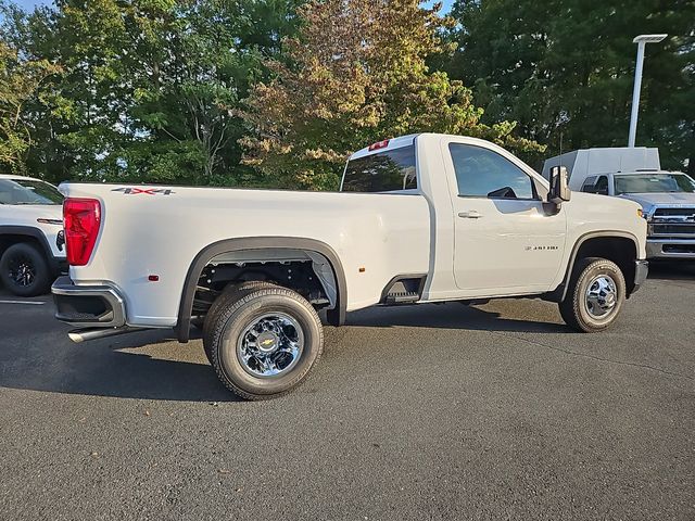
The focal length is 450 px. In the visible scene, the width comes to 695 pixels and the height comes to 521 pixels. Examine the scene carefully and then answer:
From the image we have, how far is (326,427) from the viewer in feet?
9.69

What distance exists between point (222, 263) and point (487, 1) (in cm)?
2426

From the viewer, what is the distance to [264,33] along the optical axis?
57.9 feet

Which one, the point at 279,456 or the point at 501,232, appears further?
the point at 501,232

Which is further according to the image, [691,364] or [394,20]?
[394,20]

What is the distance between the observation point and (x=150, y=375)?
3822 mm

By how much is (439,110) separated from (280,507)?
10612 millimetres

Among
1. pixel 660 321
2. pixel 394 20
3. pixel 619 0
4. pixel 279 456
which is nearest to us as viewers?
pixel 279 456

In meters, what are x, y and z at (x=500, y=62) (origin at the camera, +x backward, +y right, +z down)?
(-21.17, 7.23, -9.39)

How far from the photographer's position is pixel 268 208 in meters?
3.23

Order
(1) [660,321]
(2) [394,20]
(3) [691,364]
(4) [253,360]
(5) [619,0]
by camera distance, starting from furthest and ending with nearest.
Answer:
(5) [619,0] > (2) [394,20] > (1) [660,321] > (3) [691,364] > (4) [253,360]

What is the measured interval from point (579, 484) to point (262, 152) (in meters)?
10.9

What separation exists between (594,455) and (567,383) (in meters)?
1.01

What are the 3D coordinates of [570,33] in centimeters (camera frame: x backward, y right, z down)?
(-1808, 903, -920)

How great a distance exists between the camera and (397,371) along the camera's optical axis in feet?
12.6

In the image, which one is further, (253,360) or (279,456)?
(253,360)

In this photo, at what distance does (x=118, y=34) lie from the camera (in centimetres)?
1507

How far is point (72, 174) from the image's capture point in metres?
17.8

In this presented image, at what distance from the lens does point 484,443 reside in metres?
2.75

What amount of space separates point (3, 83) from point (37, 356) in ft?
50.2

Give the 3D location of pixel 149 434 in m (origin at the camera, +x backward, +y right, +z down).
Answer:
(-2.87, -1.27, 1.12)

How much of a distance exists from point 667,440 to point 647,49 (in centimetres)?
2034

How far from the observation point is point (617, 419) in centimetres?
303
